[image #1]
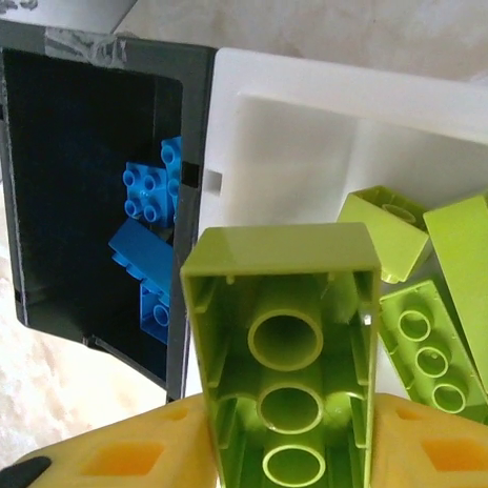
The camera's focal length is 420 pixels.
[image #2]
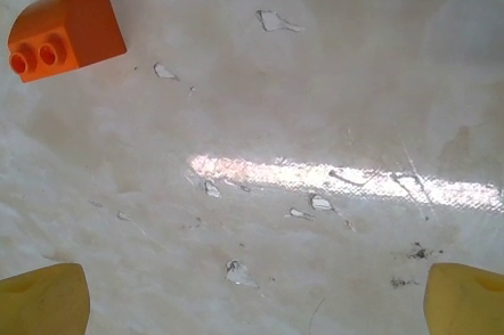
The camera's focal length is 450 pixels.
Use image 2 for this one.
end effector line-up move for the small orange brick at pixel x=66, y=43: Left: 6.8cm and up: 2.6cm
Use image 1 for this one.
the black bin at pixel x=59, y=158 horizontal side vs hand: Left
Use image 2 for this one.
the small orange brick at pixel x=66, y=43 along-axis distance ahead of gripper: 8.8cm
